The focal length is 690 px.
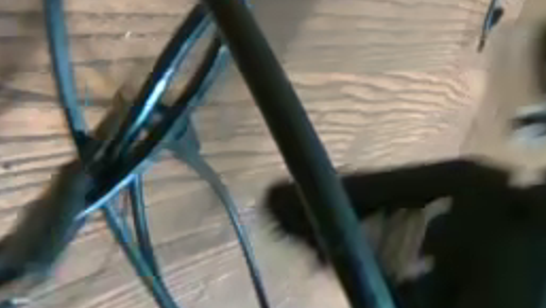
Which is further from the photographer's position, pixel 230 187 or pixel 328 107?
pixel 328 107

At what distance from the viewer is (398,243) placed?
22.9 cm

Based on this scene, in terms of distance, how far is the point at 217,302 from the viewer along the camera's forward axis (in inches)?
14.61

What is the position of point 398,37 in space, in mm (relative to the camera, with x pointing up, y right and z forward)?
(76, 82, 446)

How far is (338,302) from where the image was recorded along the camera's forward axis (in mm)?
647

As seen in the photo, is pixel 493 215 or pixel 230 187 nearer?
pixel 493 215

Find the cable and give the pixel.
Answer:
(279,120)

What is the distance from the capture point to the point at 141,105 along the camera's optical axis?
22.7 cm

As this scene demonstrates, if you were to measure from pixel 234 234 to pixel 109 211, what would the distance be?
0.12 m

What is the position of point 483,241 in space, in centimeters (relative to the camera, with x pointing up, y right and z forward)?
(-2.7, 6.6, 20.8)

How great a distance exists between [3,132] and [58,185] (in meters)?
0.03

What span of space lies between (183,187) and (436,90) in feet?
1.28

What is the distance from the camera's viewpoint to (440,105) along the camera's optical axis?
67.2cm

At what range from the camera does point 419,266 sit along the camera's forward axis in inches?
8.66

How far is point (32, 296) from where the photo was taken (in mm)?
229

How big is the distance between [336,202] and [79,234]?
0.565ft

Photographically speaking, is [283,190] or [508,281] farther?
[283,190]

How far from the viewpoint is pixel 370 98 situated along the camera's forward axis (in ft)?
1.49
